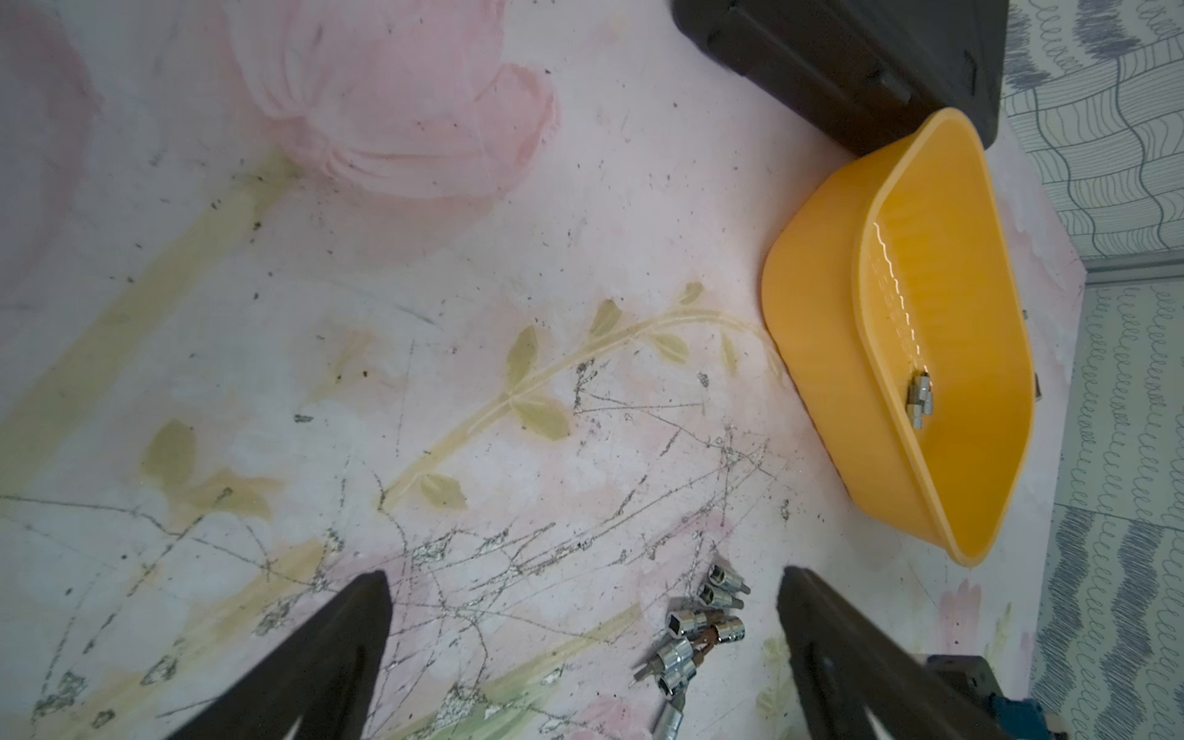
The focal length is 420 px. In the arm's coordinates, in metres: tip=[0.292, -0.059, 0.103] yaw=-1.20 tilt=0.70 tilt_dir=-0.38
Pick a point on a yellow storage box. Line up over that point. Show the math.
Yellow storage box: at (813, 309)
Spot straight below the gripper: (480, 499)
Offset right in the picture: about 0.160 m
Offset up in the picture: about 0.077 m
Picture right, in the arm's axes = (cos(yaw), sin(yaw)) = (cos(-1.20), sin(-1.20)) = (0.362, -0.932)
Picture up, in the arm's axes = (-sin(yaw), cos(yaw)) = (0.932, 0.362)
Move = offset right * picture right + offset up * picture up = 0.160 * (0.362, -0.932) + 0.077 * (0.932, 0.362) = (0.130, -0.121) m
New position = tip + move = (0.292, -0.059) + (0.130, -0.121) = (0.422, -0.180) m
Length of the move = sqrt(0.130^2 + (-0.121)^2) = 0.178 m
Already lined up (within 0.02 m)? 0.178 >= 0.02, so no
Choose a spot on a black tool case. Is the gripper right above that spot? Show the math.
Black tool case: at (851, 57)
Spot straight below the gripper: (480, 499)
Offset right in the picture: about 0.169 m
Offset up in the picture: about 0.194 m
Picture right, in the arm's axes = (cos(yaw), sin(yaw)) = (cos(-1.20), sin(-1.20)) = (0.362, -0.932)
Picture up, in the arm's axes = (-sin(yaw), cos(yaw)) = (0.932, 0.362)
Move = offset right * picture right + offset up * picture up = 0.169 * (0.362, -0.932) + 0.194 * (0.932, 0.362) = (0.242, -0.087) m
New position = tip + move = (0.292, -0.059) + (0.242, -0.087) = (0.534, -0.146) m
Length of the move = sqrt(0.242^2 + (-0.087)^2) = 0.257 m
Lined up (within 0.02 m)? 0.257 >= 0.02, so no
